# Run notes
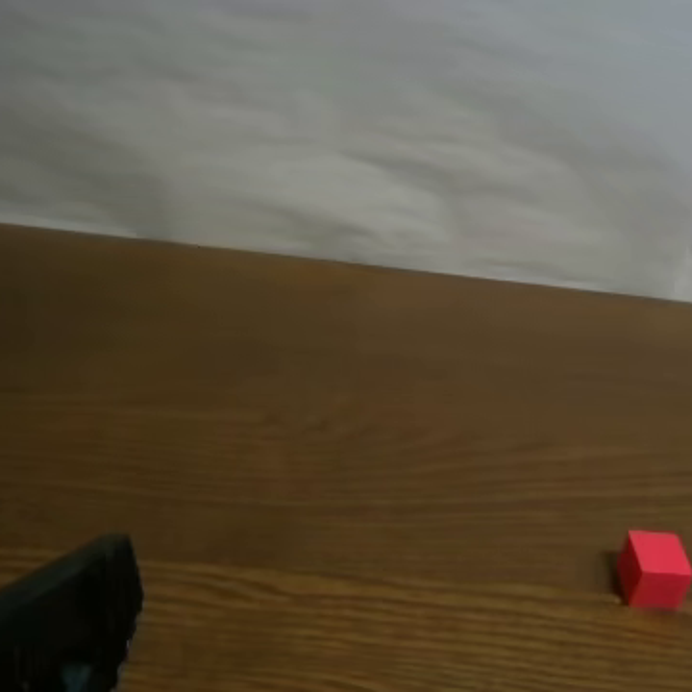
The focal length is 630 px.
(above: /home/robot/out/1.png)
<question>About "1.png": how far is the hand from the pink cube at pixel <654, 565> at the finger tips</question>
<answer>Roughly 23.9 cm.</answer>
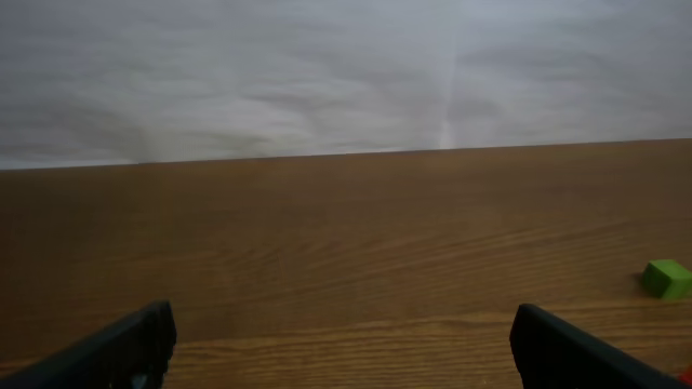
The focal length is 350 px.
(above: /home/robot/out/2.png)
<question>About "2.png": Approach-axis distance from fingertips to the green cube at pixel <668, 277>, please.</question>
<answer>Roughly 20.6 cm.</answer>
